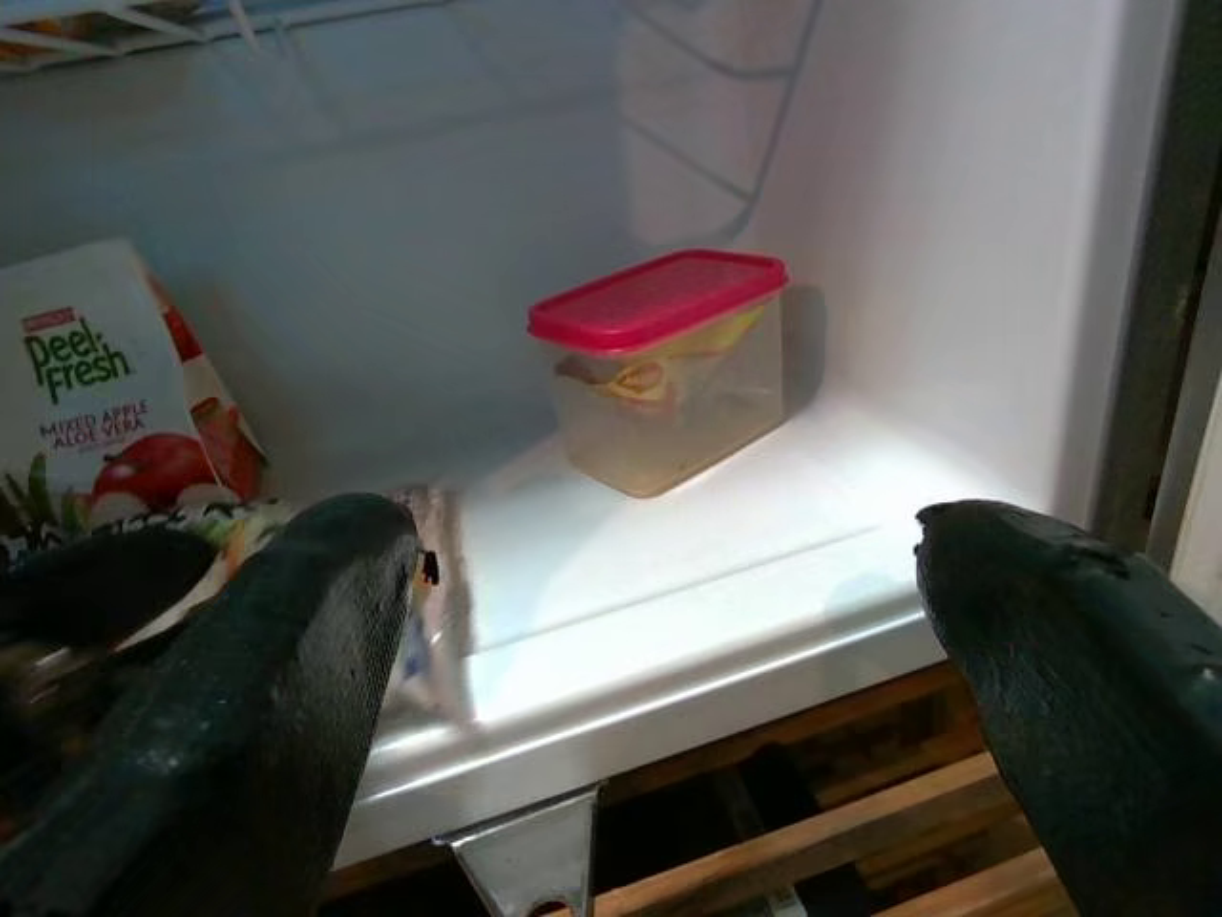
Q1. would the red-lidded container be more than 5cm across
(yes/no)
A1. Yes.

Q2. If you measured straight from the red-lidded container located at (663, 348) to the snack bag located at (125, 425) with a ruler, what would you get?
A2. About 20.3cm.

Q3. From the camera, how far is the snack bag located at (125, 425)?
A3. 28.6cm, roughly.

